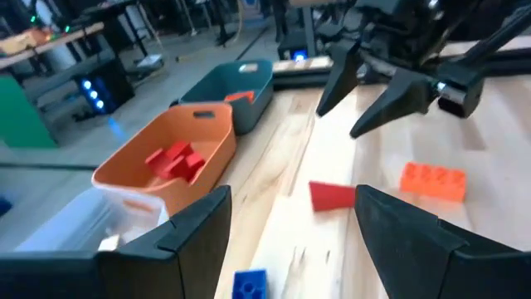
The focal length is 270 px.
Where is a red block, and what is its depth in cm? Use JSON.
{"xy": [333, 196], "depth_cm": 33.0}
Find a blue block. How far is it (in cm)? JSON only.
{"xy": [250, 286], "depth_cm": 25.8}
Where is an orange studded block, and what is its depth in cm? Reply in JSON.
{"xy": [430, 181], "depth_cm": 30.6}
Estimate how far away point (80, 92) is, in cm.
308.7
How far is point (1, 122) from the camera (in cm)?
264.3
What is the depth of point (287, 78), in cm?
63.6
